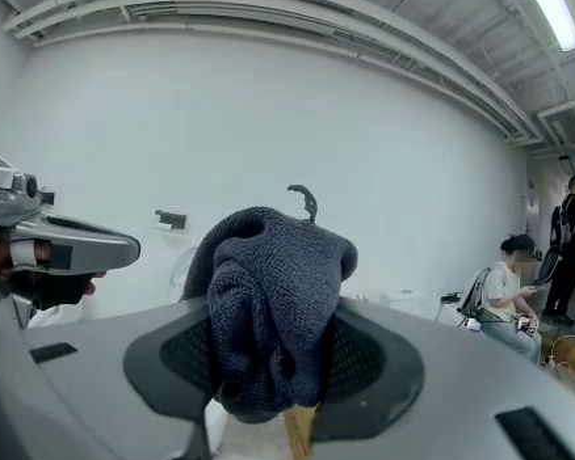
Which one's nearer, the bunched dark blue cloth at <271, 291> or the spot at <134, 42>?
the bunched dark blue cloth at <271, 291>
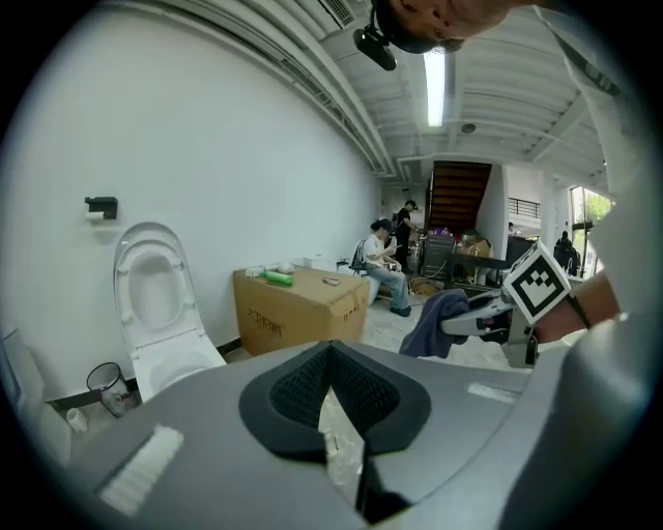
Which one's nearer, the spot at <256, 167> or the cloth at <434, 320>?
the cloth at <434, 320>
